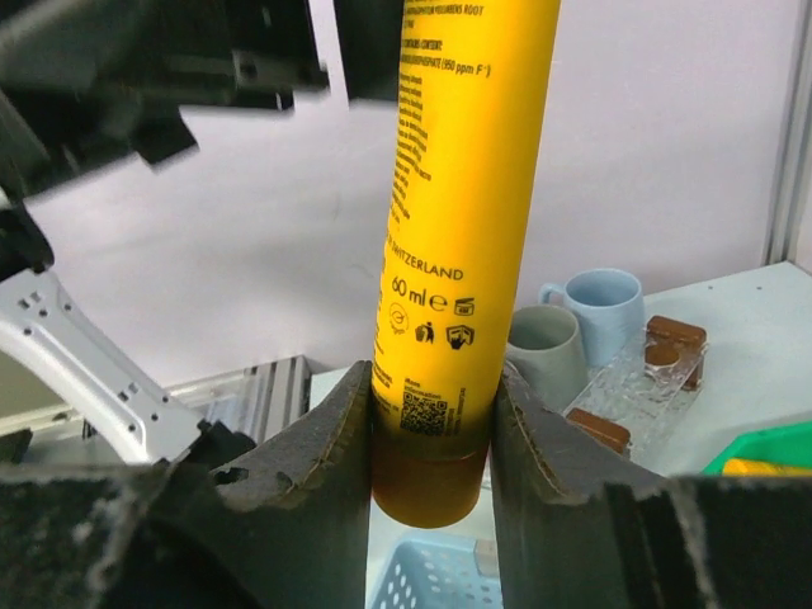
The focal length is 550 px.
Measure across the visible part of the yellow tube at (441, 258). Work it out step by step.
True size ≈ 2.6 cm
Edges: (385, 252), (519, 267)
Size in pixels = sqrt((519 - 385)^2 + (267 - 252)^2) = 135 px
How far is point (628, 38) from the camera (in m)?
0.642
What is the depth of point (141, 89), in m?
0.146
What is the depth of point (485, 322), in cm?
10.7
